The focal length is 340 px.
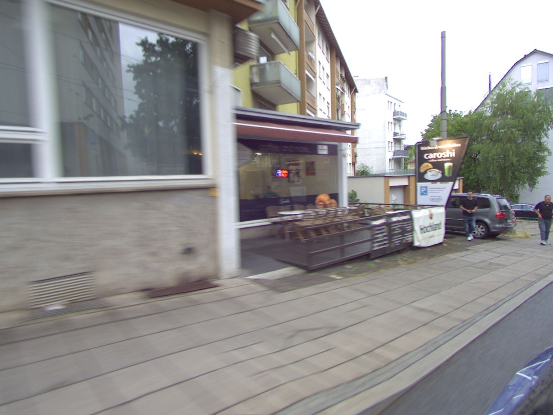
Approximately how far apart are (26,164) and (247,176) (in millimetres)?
11463

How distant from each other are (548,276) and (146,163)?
8153 mm

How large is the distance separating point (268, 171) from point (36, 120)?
11.5 metres

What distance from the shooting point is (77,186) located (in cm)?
432

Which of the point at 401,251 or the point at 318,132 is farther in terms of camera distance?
the point at 318,132

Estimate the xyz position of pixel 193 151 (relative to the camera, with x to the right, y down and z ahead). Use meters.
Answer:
(-1.51, -0.97, 6.13)

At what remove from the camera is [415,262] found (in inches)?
317

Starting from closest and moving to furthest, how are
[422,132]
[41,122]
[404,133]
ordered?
[41,122]
[422,132]
[404,133]

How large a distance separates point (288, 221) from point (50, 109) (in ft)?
20.7

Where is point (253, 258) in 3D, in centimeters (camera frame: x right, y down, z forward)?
(-50, 104, 720)

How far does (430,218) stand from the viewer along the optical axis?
9.57m

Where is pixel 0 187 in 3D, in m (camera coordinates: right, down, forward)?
(-3.17, -0.22, 3.73)

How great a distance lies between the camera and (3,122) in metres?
4.01

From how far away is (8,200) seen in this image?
147 inches

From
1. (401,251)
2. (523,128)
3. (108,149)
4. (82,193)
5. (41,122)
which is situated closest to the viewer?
(41,122)

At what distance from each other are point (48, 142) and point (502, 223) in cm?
1427

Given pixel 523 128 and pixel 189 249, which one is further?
pixel 523 128

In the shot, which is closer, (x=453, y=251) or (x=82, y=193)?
(x=82, y=193)

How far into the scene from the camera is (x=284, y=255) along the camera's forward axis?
24.8ft

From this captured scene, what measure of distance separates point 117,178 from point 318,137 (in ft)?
19.8

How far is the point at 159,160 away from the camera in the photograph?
5428 millimetres

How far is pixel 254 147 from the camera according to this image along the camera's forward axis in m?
9.65

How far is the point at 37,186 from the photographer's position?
13.1ft
